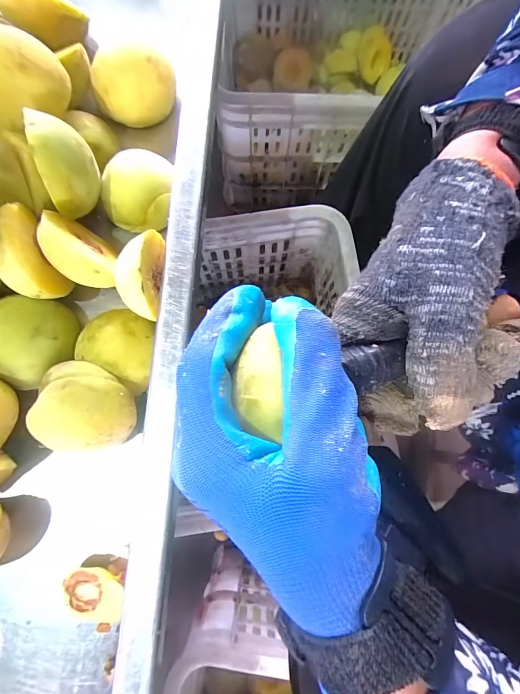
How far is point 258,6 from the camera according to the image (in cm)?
61.3

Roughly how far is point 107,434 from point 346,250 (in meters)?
0.332

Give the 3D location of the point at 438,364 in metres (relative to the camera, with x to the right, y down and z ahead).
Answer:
(0.075, 0.007, 0.142)

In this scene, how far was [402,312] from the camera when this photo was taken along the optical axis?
0.154 m

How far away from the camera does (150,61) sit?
0.849 feet

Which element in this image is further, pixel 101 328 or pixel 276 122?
pixel 276 122

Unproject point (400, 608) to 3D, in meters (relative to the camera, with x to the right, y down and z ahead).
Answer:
(0.051, 0.095, 0.122)

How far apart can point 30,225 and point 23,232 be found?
10 mm

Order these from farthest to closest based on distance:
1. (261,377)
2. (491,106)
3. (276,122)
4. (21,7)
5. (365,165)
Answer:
(276,122) > (365,165) > (21,7) > (491,106) > (261,377)

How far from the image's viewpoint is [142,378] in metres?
0.238

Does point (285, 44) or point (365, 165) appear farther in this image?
point (285, 44)

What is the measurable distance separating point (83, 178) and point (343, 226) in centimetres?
29.5

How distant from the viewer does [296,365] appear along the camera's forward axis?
0.121 m

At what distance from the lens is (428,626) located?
12.1 cm

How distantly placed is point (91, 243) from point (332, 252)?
306mm

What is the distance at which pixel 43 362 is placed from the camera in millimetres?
228

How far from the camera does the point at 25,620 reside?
8.90 inches

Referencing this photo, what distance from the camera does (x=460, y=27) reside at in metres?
0.252

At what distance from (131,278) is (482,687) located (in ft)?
0.839

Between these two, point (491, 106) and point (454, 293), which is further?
point (491, 106)

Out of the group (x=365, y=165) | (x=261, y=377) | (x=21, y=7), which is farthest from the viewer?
(x=365, y=165)

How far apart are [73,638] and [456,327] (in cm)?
29.8

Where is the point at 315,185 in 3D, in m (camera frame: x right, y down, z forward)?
(0.103, -0.300, 0.630)
